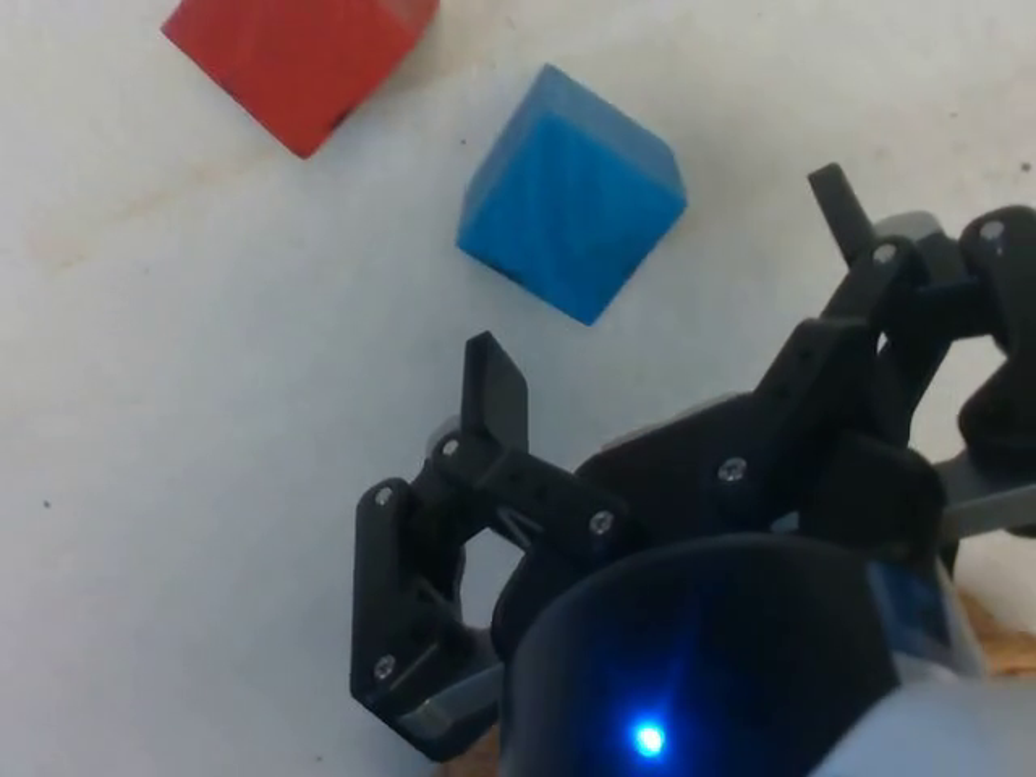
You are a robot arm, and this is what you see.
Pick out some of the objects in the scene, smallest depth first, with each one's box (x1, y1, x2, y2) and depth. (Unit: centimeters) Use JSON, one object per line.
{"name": "red cube", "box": [163, 0, 439, 157], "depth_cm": 26.4}
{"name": "blue cube", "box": [456, 66, 686, 325], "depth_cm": 27.7}

